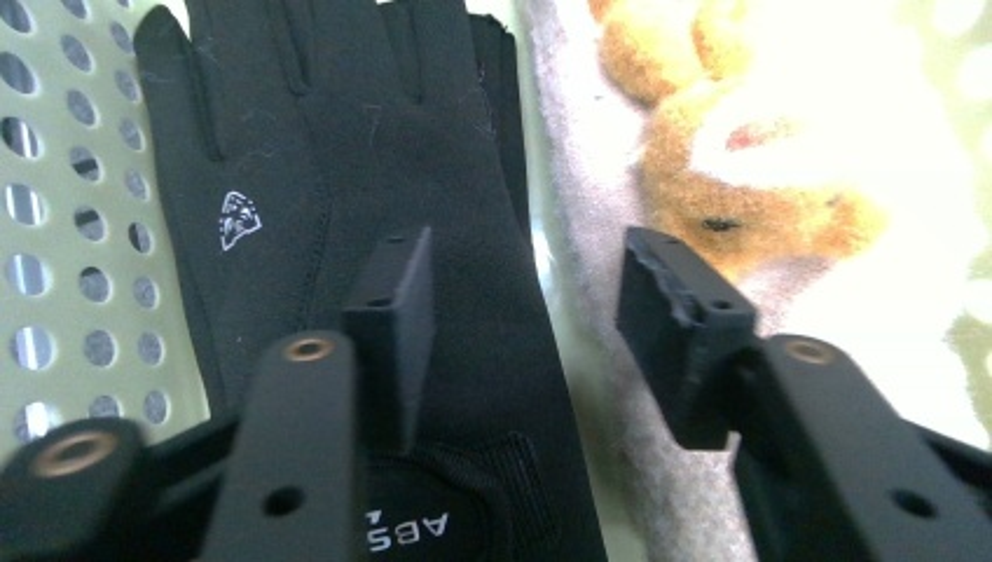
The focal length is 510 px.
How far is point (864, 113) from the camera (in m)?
0.104
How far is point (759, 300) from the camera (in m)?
0.103
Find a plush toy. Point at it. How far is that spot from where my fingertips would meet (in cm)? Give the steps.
Where the fingertips would meet: pixel (541, 290), depth ≈ 11.2 cm
Plush toy: pixel (763, 193), depth ≈ 8.6 cm
Ahead = object depth - fingertip depth = 8.6 - 11.2 = -2.6 cm
Right of the fingertips ≈ 3.6 cm
Down from the fingertips ≈ -1.7 cm
Distance = √(ahead² + right² + down²) = √((-2.6)² + 3.6² + (-1.7)²) = 4.8 cm
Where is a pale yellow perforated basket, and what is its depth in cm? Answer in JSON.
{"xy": [97, 359], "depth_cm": 11.4}
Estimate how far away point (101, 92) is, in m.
0.132
